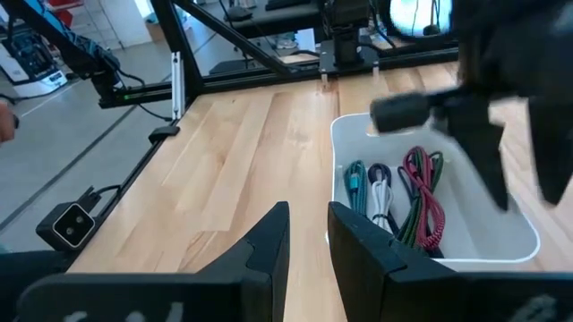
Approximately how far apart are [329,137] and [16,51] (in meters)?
4.665

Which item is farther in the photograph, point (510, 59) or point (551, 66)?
point (510, 59)

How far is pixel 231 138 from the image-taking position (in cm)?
51.1

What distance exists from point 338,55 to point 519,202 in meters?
0.435

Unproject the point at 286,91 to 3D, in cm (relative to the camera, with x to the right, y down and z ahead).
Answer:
(0.4, -15.3, 62.0)

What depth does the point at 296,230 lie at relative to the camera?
1.072 feet

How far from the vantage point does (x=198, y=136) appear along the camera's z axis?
21.24 inches

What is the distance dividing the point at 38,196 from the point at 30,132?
143.4 centimetres

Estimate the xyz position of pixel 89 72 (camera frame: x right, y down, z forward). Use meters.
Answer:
(-0.464, -0.217, 0.682)

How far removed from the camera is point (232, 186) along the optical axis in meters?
0.407

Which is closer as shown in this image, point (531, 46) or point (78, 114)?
point (531, 46)

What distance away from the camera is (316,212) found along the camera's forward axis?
34.1 centimetres

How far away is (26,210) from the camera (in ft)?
6.118

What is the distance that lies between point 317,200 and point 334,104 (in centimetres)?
24.5

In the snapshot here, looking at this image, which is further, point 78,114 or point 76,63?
point 78,114

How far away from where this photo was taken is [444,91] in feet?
0.642

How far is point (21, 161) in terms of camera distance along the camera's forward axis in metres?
2.457

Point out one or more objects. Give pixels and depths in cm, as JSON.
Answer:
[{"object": "white tray", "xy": [501, 234], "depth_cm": 22.5}]
